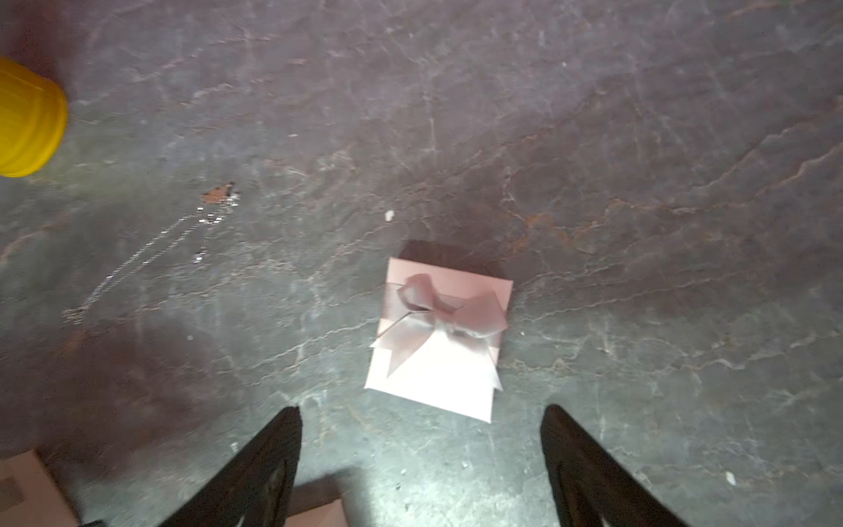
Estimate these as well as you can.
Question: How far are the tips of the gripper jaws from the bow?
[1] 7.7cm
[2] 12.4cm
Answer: [1] 7.7cm

